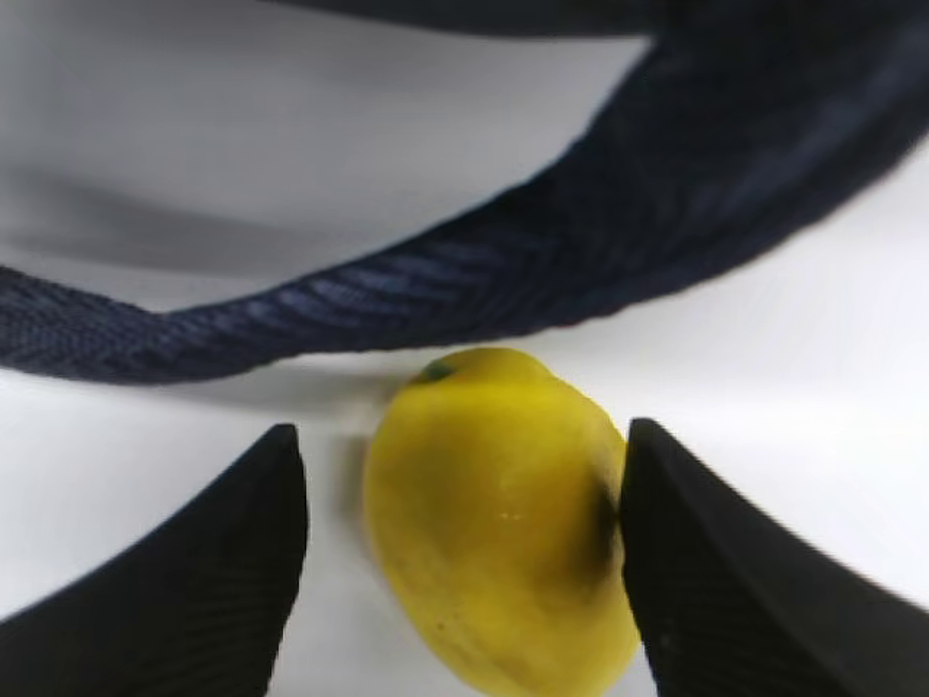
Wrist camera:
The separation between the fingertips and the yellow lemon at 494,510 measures 10 millimetres.
